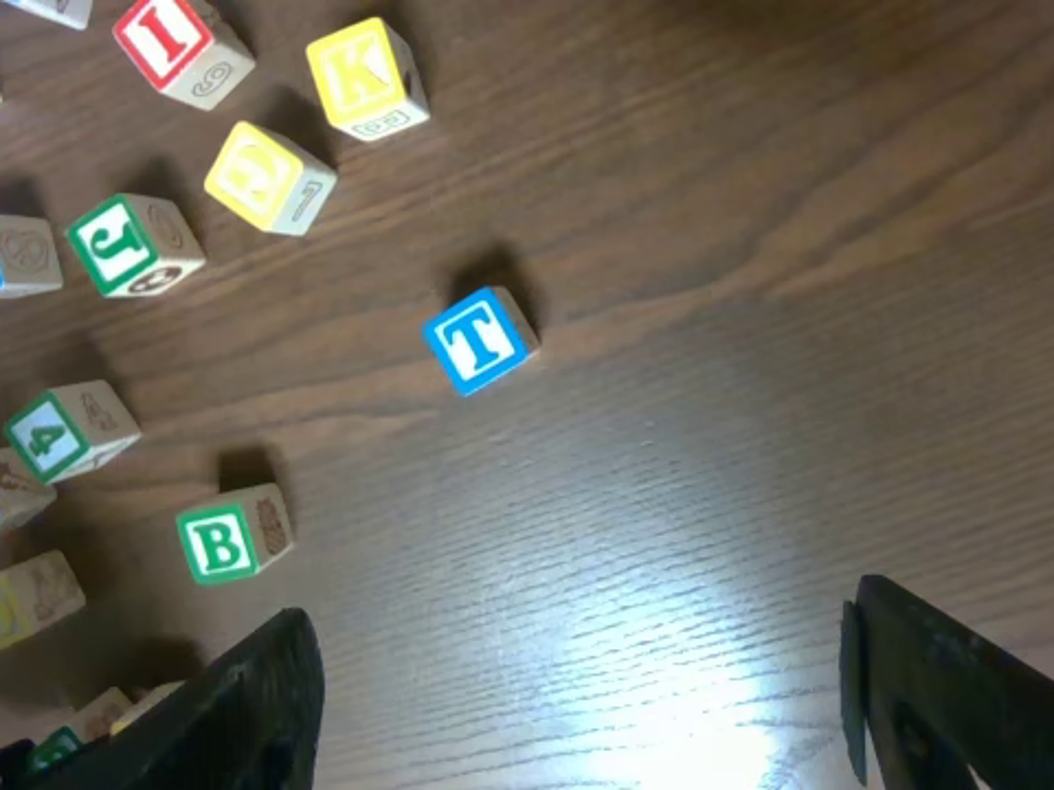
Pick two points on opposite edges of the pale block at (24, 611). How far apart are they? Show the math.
Physical size ≈ 3.0 cm
Edge pixels: (4, 571), (36, 634)
Size in the image = sqrt((36 - 4)^2 + (634 - 571)^2) = 71 px
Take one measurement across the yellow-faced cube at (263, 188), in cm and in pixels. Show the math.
Physical size ≈ 3.3 cm
Edge pixels: (246, 217), (293, 143)
Size in the image = sqrt((293 - 246)^2 + (217 - 143)^2) = 88 px
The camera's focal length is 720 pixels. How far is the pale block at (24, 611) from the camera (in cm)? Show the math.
Distance = focal length * physical size / size in the image = 720 * 3.0 / 71 = 30.4 cm
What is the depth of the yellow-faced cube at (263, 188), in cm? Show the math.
Distance = focal length * physical size / size in the image = 720 * 3.3 / 88 = 27.0 cm
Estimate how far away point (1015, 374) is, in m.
0.267
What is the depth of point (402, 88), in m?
0.250
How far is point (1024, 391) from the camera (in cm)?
26.7
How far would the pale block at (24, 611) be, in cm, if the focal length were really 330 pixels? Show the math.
Distance = focal length * physical size / size in the image = 330 * 3.0 / 71 = 13.9 cm
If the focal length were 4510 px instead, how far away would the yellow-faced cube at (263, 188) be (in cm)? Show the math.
Distance = focal length * physical size / size in the image = 4510 * 3.3 / 88 = 169.1 cm
